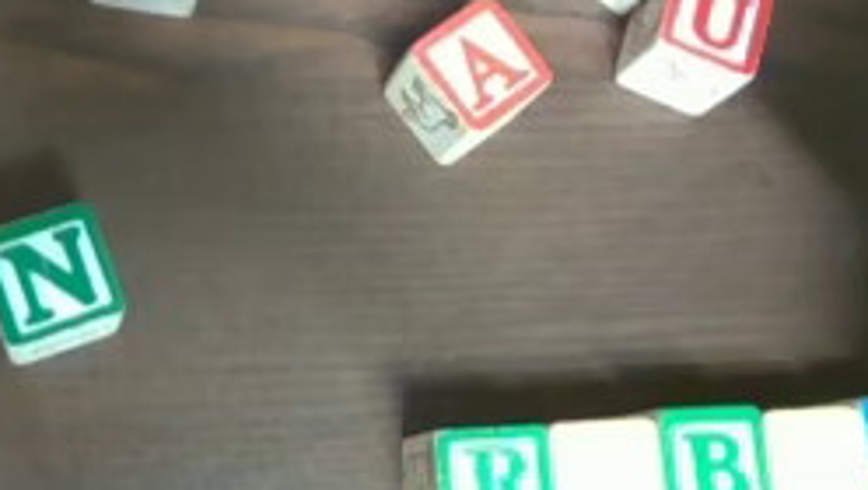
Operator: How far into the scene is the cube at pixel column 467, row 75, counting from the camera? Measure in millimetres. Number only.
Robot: 299
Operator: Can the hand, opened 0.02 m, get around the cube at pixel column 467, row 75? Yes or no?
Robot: no
